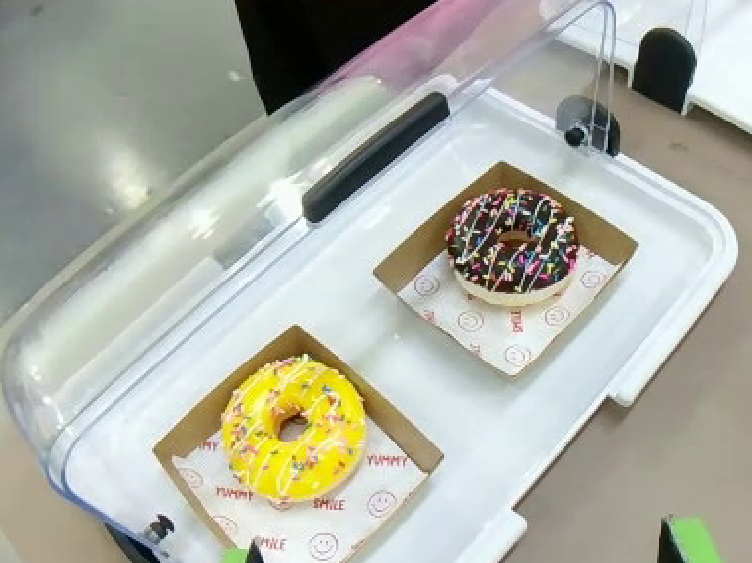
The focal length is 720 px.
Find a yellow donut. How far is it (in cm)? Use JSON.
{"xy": [279, 469], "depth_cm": 42.1}
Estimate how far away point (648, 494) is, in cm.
43.6
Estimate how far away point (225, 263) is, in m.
0.321
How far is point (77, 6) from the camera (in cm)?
227.5
